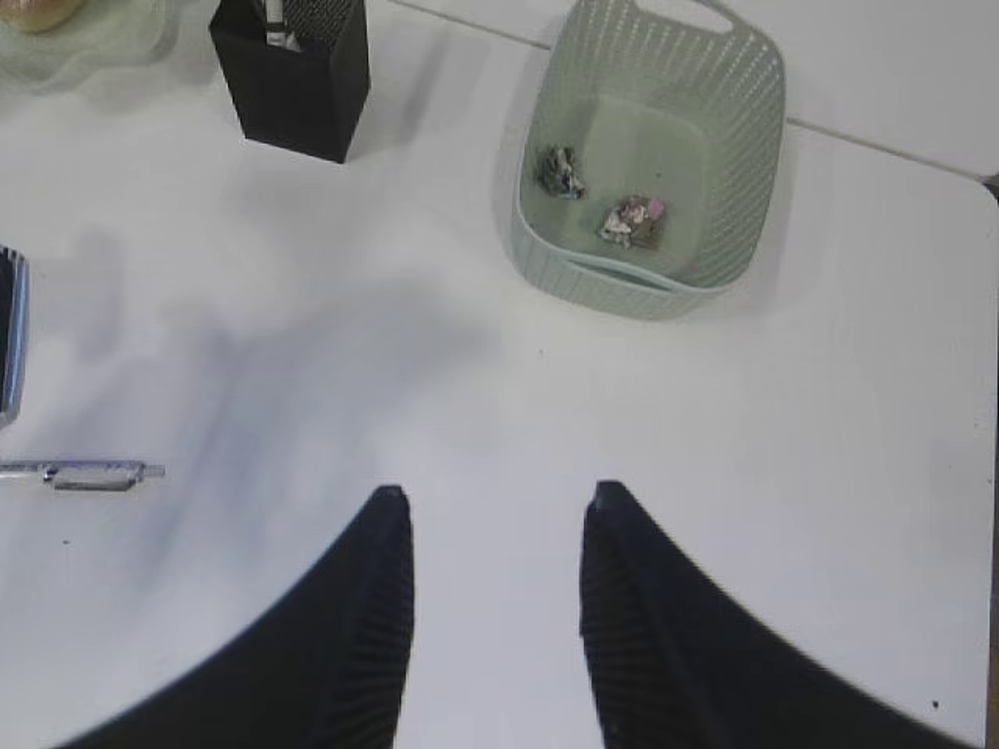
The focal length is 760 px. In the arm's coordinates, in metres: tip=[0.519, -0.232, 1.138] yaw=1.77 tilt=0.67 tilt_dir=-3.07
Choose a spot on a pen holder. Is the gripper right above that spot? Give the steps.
Pen holder: pixel (300, 100)
Spot straight below the gripper: (427, 526)
Gap right in the picture ≈ -0.082 m
Gap up in the picture ≈ 0.265 m
Picture right, in the arm's axes = (cos(yaw), sin(yaw)) = (cos(1.77), sin(1.77)) = (-0.198, 0.980)
Picture up, in the arm's axes = (-sin(yaw), cos(yaw)) = (-0.980, -0.198)
Move = gap right × picture right + gap up × picture up = -0.082 × (-0.198, 0.980) + 0.265 × (-0.980, -0.198) = (-0.243, -0.133) m
New position = tip + move = (0.519, -0.232) + (-0.243, -0.133) = (0.276, -0.365) m
Length of the move = √((-0.243)² + (-0.133)²) = 0.277 m
Lined up (within 0.02 m)? 0.277 ≥ 0.02, so no
